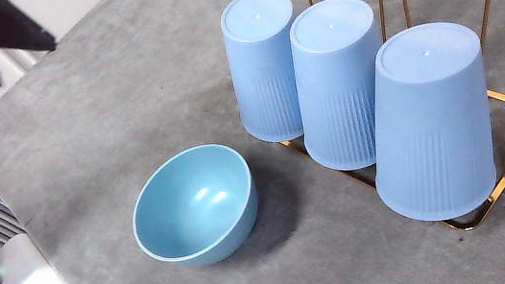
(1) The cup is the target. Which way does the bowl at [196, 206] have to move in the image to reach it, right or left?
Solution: Right.
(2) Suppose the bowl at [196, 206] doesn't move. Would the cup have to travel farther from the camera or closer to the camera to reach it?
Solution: Farther.
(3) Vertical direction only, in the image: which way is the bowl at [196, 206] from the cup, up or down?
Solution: Down.
